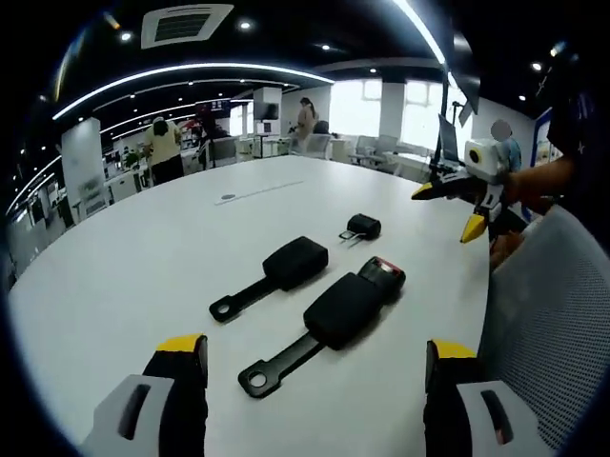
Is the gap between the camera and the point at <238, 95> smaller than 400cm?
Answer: No
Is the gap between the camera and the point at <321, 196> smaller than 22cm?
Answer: No
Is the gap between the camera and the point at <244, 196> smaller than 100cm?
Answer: Yes
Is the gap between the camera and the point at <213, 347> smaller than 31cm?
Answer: Yes
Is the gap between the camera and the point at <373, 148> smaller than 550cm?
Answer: Yes
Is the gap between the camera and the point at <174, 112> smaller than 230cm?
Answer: No
